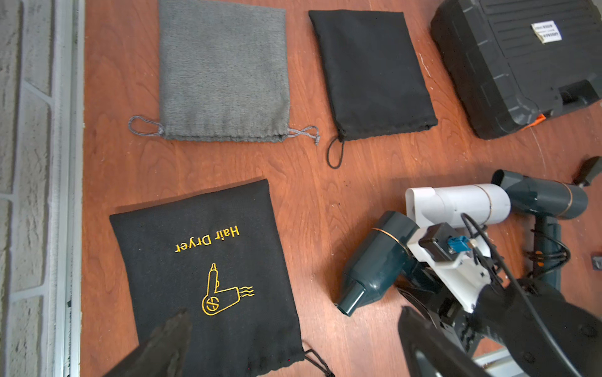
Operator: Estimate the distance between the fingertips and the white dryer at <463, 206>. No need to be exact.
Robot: 35 cm
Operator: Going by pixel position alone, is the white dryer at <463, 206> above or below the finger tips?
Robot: above
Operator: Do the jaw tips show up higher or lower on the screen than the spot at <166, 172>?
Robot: lower
